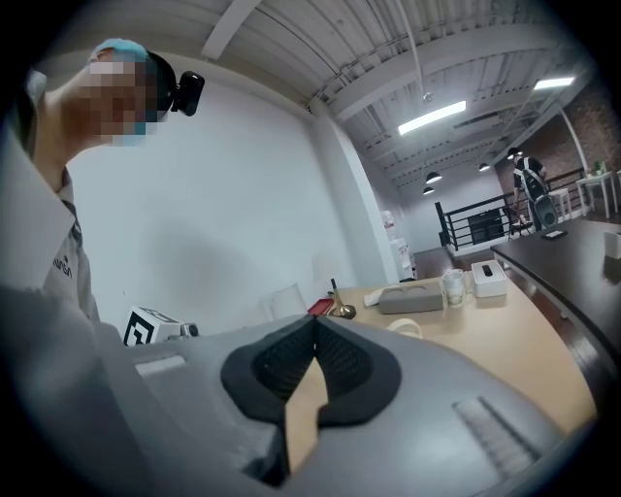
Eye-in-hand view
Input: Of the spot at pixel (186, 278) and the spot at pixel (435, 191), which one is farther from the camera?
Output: The spot at pixel (435, 191).
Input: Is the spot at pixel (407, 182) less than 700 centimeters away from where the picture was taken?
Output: Yep.
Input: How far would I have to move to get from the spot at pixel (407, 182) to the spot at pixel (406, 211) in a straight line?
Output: 104 centimeters.
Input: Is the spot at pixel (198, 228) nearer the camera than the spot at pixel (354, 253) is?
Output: Yep.
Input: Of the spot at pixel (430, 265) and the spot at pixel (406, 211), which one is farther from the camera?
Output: The spot at pixel (406, 211).
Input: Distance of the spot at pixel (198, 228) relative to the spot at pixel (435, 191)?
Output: 632 centimeters.
